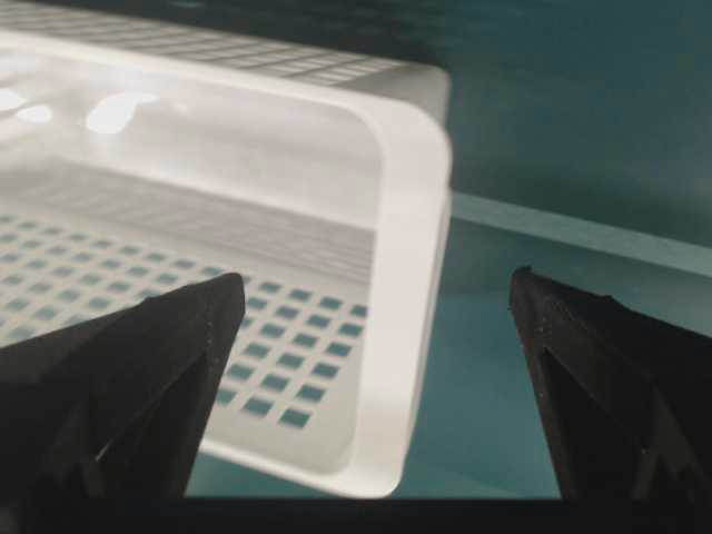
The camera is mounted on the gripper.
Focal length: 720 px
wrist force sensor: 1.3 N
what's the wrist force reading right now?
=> The wrist force sensor reads 1.3 N.
point column 439, row 193 further than 10 in from cam
Format: JSON
=> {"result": false}
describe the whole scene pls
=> A white basket with a grid of square holes takes up the left side of the view, and no items are visible in the part of it that shows. It's on a dark teal surface with a pale stripe on the right. Two black gripper fingers come in from the bottom corners, and the image is a bit blurry.
Please identify which of point column 513, row 89 and point column 203, row 261 is nearest the camera. Format: JSON
=> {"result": "point column 513, row 89"}
Does point column 592, row 300 lie farther from the camera than point column 679, row 52? Format: JSON
=> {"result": false}
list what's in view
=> A white plastic basket, two dark gripper fingers, and a dark teal surface with a pale line on it.
Guess how far the basket at pixel column 401, row 223 is from the lens. I need it in inches. Format: JSON
=> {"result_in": 7.4}
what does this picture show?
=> A wrist-camera view of a white plastic basket with square holes, with dark gripper fingers at the lower left and right.
